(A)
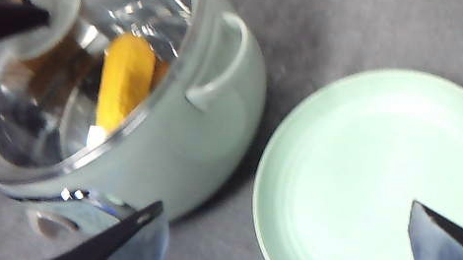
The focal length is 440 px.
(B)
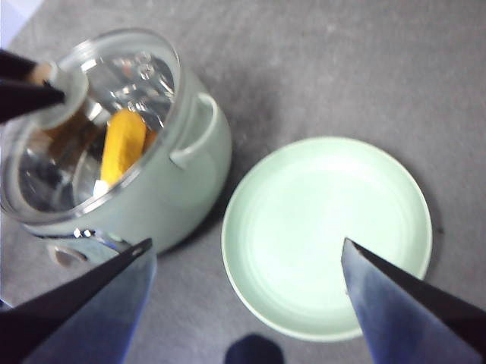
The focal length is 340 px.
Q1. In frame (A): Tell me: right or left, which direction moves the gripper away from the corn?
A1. right

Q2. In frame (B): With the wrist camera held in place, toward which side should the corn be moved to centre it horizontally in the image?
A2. right

